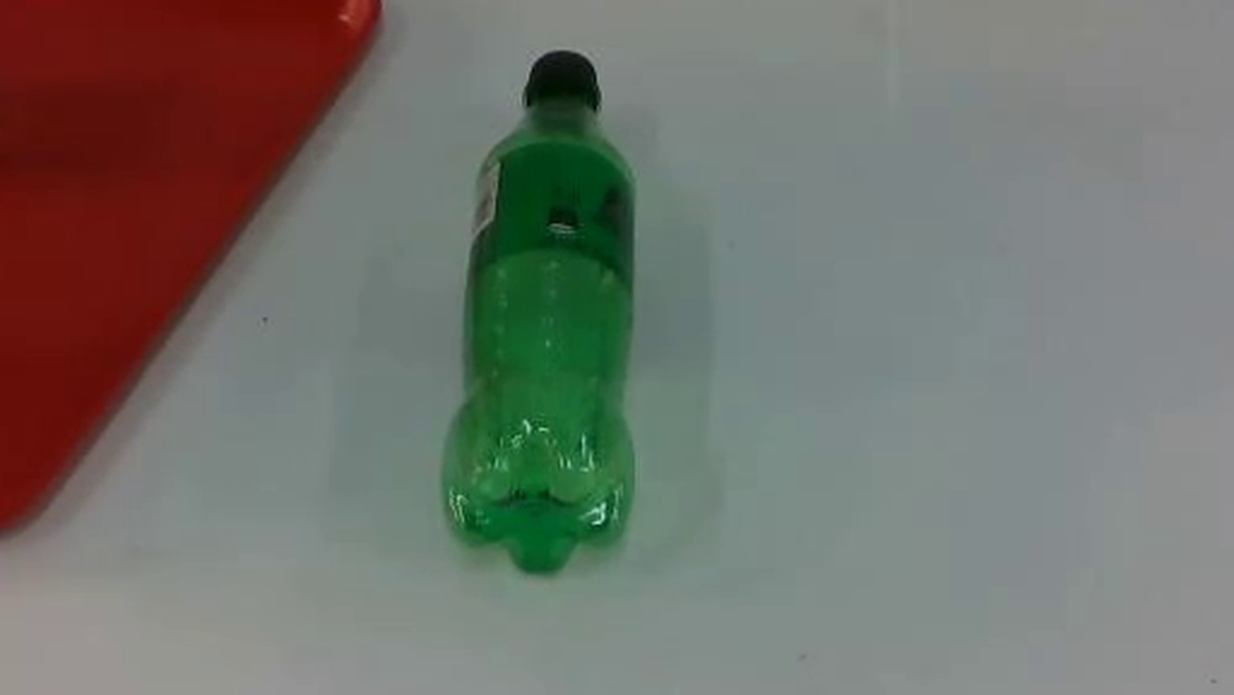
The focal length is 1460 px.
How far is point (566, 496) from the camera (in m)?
0.456
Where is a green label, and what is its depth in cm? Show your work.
Position in the image: (556, 193)
Edge pixels: (476, 207), (630, 214)
Span in pixels = √((630 - 476)² + (214 - 207)²) = 154 px
Real span ≈ 5.5 cm
Distance = focal length · real span / span in pixels = 1460 · 5.5 / 154 = 52.1 cm
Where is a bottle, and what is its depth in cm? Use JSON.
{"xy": [542, 453], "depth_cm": 44.9}
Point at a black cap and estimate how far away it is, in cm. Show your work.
Position in the image: (561, 73)
Edge pixels: (531, 76), (596, 81)
Span in pixels = √((596 - 531)² + (81 - 76)²) = 65 px
Real span ≈ 2.6 cm
Distance = focal length · real span / span in pixels = 1460 · 2.6 / 65 = 58.4 cm
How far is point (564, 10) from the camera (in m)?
0.695
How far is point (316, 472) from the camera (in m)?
0.512
